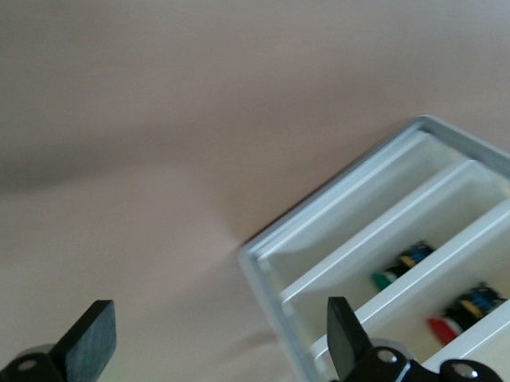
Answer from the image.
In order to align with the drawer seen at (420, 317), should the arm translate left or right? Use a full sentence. Measured against the claw, the drawer seen at (420, 317) lies right.
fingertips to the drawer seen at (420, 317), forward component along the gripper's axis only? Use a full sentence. To be level with the drawer seen at (420, 317), the gripper must still advance 0.202 meters.
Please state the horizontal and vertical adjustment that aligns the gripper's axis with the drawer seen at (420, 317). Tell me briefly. Move 0.193 meters right and 0.110 meters down.
